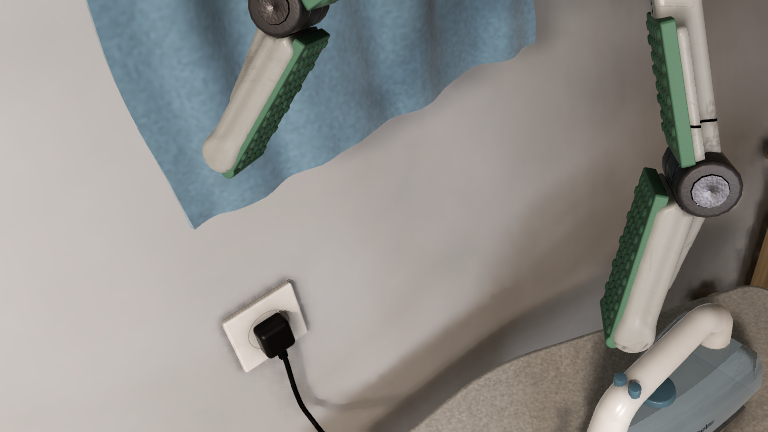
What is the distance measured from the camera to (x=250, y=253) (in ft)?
2.12

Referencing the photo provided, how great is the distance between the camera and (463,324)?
0.96m

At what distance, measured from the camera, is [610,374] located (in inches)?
30.87

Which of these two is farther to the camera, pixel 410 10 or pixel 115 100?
pixel 115 100

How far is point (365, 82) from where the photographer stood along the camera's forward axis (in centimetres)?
41.5

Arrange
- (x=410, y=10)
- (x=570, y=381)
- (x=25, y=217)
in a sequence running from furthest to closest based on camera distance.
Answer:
1. (x=570, y=381)
2. (x=25, y=217)
3. (x=410, y=10)

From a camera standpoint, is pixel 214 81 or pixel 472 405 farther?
pixel 472 405

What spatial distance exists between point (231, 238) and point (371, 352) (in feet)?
1.00

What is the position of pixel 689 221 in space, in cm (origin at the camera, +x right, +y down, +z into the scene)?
(8.2, 0.1, 17.0)

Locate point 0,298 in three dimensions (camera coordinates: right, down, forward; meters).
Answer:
(-0.307, 0.066, 0.510)

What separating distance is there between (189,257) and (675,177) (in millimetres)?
509

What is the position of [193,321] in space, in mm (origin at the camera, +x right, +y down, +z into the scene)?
(-192, 106, 640)

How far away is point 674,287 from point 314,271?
41.18 inches

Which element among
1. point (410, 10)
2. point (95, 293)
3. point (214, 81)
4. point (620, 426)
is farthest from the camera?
point (620, 426)

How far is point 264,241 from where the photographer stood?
0.65 meters

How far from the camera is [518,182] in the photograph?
88.1cm

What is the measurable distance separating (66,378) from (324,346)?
0.30m

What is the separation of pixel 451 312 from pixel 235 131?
2.515 ft

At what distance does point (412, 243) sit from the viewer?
0.80 meters

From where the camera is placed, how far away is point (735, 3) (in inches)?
40.64

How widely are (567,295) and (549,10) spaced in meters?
0.55

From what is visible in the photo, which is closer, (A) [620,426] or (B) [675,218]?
(B) [675,218]

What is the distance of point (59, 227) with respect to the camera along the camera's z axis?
513mm
